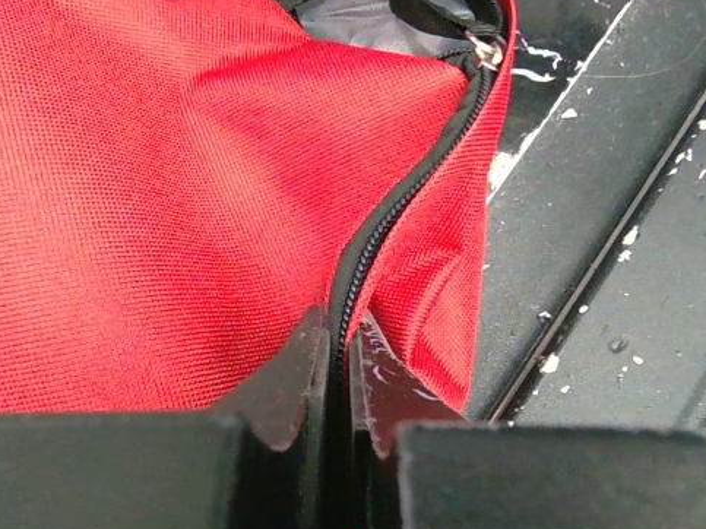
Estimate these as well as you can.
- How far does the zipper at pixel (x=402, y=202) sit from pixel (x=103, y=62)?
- about 87 millimeters
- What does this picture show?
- A close-up from a gripper's camera shows its two jaws at the dark zipper of a partly open red fabric item, which lies on a scuffed dark surface.
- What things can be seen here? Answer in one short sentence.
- A red fabric item with a dark zipper, a scuffed dark surface and the gripper's jaws are in view.
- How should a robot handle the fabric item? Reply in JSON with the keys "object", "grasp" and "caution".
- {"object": "red fabric item with a zipper", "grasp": "pinch a fold of the fabric along the zipper between the jaws", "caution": "the fabric is soft and will sag or shift, so lift slowly and avoid straining the zipper"}
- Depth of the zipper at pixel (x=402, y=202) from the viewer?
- about 126 millimeters
